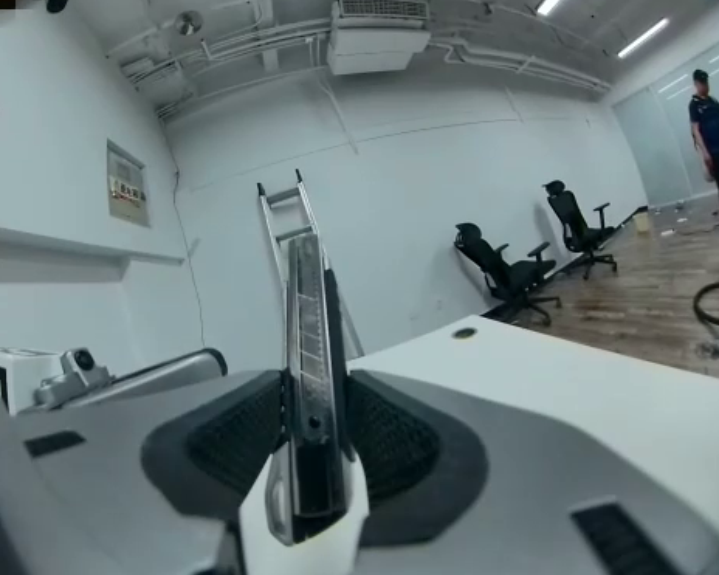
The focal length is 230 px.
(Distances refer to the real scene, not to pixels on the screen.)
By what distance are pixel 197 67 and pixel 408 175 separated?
2323 millimetres

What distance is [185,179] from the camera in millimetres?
1667

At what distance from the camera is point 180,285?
61.54 inches

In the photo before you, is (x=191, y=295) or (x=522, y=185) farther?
(x=522, y=185)

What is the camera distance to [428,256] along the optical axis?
2323 mm

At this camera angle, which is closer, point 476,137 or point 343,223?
point 343,223

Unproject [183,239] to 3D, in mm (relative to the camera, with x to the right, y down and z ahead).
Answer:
(-1552, -399, 1675)

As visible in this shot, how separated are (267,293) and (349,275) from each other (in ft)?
2.46

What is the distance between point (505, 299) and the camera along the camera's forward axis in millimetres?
2206

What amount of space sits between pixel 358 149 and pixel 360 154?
54mm

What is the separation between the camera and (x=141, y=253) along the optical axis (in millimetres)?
1083

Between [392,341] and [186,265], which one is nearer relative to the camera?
[186,265]

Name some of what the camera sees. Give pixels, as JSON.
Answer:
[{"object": "knife", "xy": [307, 313]}]

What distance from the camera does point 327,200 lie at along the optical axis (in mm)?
2032

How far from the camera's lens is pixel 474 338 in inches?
22.82

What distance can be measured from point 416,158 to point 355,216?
953 millimetres

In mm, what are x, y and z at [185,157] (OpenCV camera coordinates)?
(-1663, -1253, 1644)

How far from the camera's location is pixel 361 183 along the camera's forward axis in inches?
83.12
